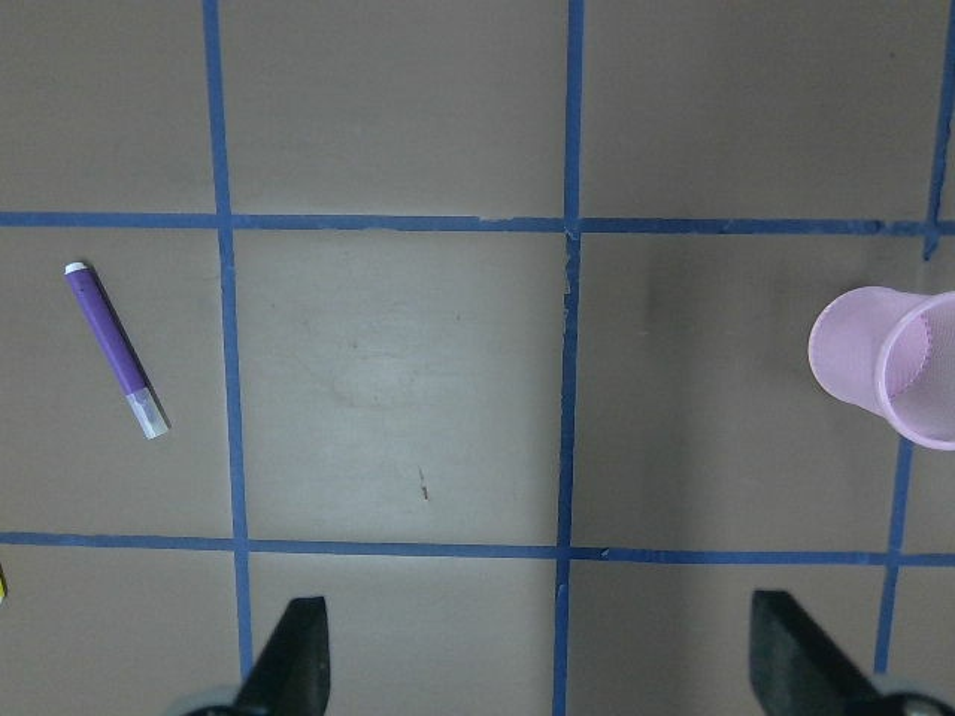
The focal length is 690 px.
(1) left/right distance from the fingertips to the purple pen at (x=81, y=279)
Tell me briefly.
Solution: About 29.2 cm to the left, I think.
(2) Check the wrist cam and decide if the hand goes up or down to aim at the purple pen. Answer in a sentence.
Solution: It's up.
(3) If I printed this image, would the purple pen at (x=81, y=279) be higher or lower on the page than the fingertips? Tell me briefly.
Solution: In the image, the purple pen at (x=81, y=279) appears higher than the fingertips.
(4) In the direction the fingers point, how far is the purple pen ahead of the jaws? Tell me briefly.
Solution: 32.6 cm.
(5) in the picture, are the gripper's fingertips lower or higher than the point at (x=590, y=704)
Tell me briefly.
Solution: The gripper's fingertips are higher in the picture.
